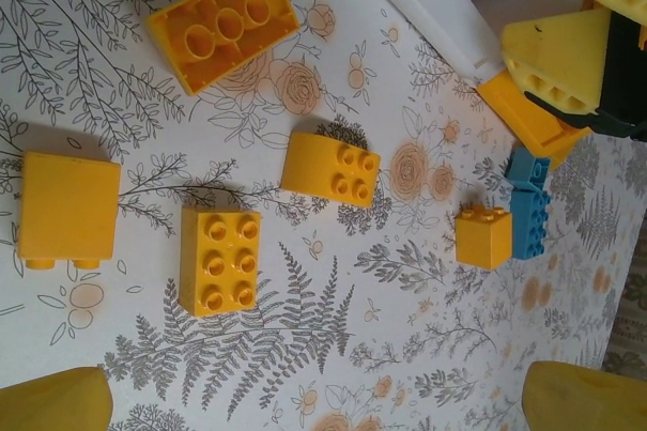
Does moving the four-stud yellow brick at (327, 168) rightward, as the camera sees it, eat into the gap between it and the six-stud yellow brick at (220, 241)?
No.

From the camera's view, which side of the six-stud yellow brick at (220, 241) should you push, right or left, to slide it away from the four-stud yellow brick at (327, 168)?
Right.

